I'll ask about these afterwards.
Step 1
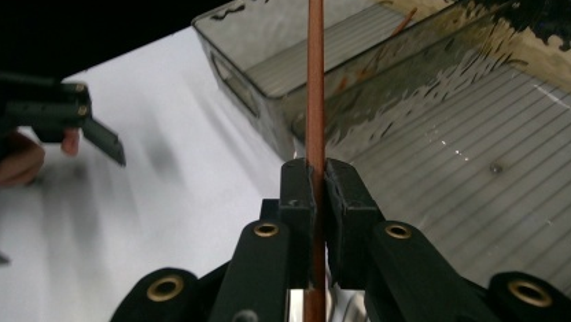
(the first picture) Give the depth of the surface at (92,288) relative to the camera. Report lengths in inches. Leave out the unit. 8.6
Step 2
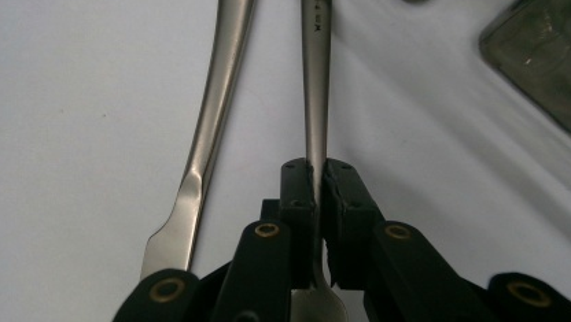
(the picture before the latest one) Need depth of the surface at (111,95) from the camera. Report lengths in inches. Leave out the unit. 14.3
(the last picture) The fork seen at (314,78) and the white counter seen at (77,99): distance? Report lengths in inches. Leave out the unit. 4.6
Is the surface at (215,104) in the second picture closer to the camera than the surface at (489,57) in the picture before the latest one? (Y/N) Y
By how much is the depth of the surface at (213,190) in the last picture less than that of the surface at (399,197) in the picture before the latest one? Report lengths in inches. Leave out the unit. 3.7
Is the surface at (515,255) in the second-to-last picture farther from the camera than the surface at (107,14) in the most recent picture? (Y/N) Y
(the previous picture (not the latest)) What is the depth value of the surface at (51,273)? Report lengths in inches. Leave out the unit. 9.1
